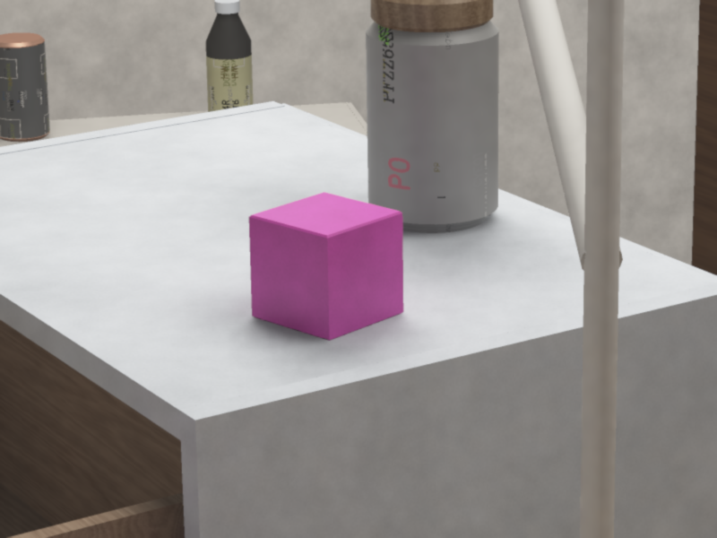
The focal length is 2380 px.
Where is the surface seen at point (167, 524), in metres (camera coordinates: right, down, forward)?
(-0.073, 0.098, 0.911)

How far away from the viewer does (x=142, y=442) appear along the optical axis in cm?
105.7

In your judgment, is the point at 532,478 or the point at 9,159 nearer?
the point at 532,478

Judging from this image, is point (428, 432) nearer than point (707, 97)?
Yes

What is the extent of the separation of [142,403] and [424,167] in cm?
22.1

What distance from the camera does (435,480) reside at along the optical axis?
95.0 cm

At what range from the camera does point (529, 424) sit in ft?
3.180

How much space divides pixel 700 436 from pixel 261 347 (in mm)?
202

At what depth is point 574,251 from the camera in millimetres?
1067

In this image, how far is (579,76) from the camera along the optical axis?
3822 millimetres

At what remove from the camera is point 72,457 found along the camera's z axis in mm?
1128

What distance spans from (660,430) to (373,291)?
0.141m

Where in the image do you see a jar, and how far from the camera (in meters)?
(433, 112), 1.073 meters

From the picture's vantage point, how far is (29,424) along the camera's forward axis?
1167mm

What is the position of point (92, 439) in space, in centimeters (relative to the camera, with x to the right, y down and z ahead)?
(-12.3, 7.9, 110.4)

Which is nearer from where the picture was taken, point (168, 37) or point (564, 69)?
point (564, 69)

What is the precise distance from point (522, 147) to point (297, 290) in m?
2.898

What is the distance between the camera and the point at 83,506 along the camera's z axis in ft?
3.698
